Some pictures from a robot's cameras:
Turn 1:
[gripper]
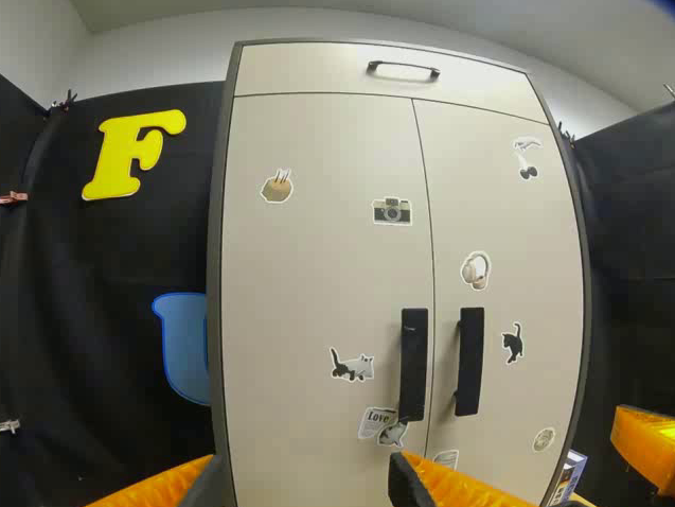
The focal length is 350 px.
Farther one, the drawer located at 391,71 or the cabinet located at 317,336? The drawer.
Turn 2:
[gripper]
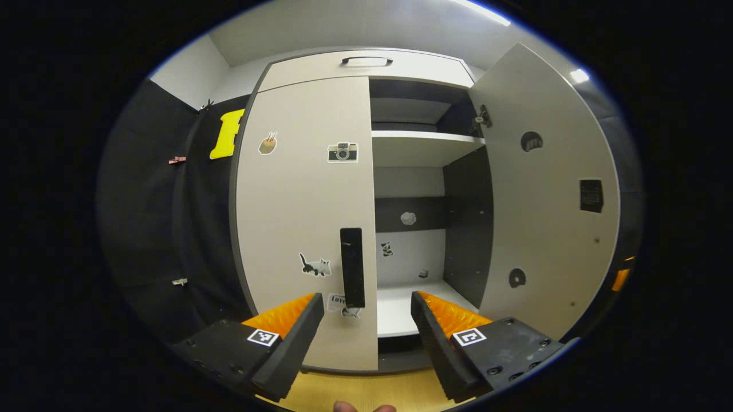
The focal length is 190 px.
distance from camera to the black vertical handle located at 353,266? 24.7 centimetres.
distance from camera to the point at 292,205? 28.1 centimetres.
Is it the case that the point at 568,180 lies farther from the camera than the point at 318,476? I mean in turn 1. Yes.
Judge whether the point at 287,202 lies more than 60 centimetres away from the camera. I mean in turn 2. No.
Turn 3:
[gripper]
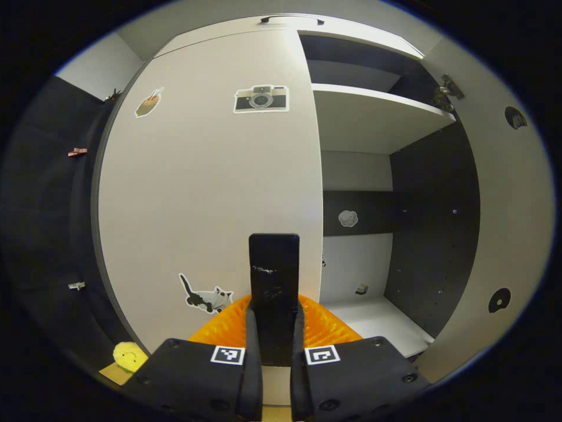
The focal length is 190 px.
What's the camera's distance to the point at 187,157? 14.5 centimetres.
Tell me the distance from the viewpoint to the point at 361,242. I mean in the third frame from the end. 40.0 centimetres.
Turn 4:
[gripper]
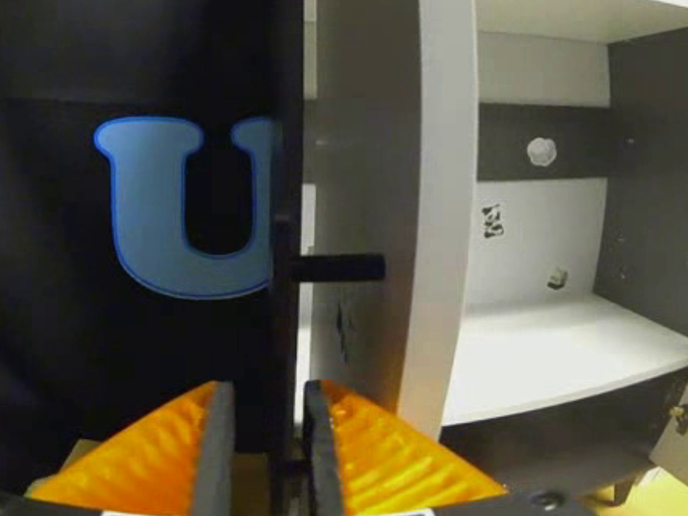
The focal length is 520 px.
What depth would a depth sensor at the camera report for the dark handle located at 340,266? 14.5 centimetres.
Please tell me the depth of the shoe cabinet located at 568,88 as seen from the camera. 64.7 centimetres.
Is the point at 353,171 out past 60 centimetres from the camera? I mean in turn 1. No.
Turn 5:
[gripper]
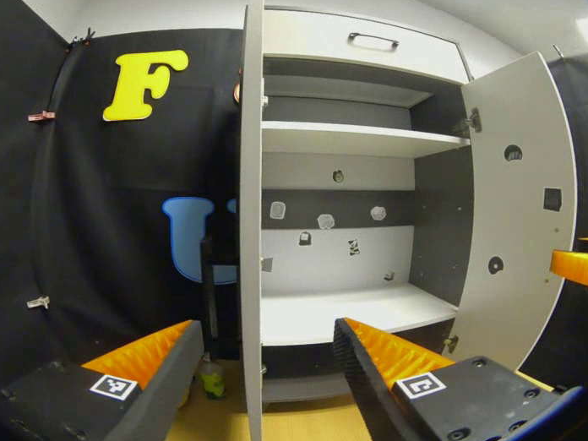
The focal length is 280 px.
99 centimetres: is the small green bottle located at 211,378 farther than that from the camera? No.
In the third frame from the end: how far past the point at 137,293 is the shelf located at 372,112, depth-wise 7.0 centimetres.
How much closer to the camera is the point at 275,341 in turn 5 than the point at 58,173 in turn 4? 20.3 centimetres.
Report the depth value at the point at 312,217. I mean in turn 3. 14.2 centimetres.
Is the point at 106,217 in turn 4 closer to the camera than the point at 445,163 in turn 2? No.
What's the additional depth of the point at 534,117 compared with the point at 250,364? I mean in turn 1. 10.3 centimetres.
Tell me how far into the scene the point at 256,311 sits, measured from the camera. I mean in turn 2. 28.5 centimetres.
